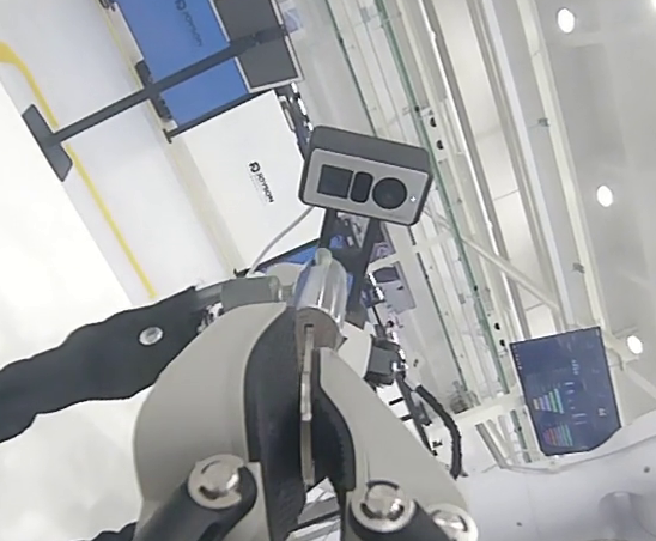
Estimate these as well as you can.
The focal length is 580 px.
Camera distance of point <77, 265> (feet)? A rough figure will do. Answer in a sentence.
Relative to the camera, point <77, 265> sits at a depth of 2 ft.
In three-dimensional space, how far apart are point <234, 150> and the small silver key at <304, 399> (feet)? A rough figure will do. Answer in a sentence.
From point <234, 150> to the small silver key at <304, 399> it is 16 ft.
Estimate how far point <77, 265> lies from point <115, 137> in the physical scene. (Unit: feet) A rough figure will do. Answer in a sentence.
In the real scene, point <115, 137> and point <77, 265> are separated by 12 ft, point to point.
What's the depth of point <115, 137> in this frame (feet)? A rough figure will do. Answer in a sentence.
Along the camera's viewing axis, point <115, 137> is 13 ft out.
does the small silver key at <304, 399> sit further than 0.3 ft away from the lens
Answer yes or no.
Yes
What depth does the camera see point <527, 86> at (feet)? A rough figure will do. Answer in a sentence.
From the lens, point <527, 86> is about 18 ft away.
how far is point <527, 86> from point <153, 125> in real life
(Unit: feet) A rough figure will do. Answer in a sentence.
The direct distance between point <153, 125> and point <527, 86> works out to 11 ft.
